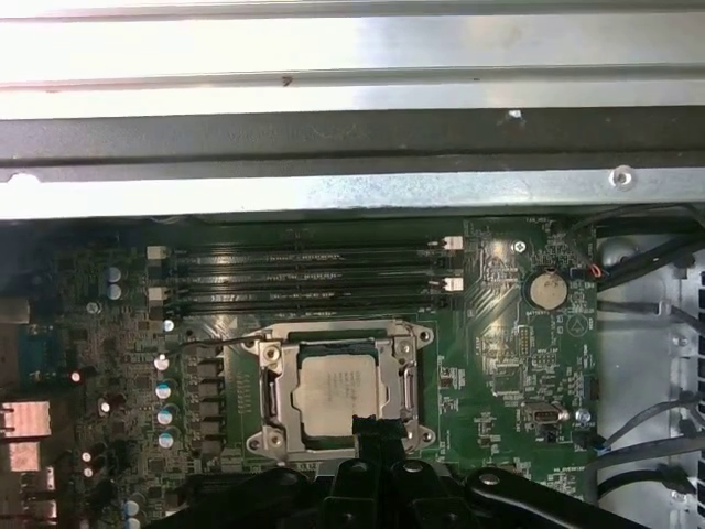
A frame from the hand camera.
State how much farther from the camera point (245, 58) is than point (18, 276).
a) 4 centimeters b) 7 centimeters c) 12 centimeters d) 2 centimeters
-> a)
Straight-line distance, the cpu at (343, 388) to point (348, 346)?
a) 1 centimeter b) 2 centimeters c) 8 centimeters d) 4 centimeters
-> b)
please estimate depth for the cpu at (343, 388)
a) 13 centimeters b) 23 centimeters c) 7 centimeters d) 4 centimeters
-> b)
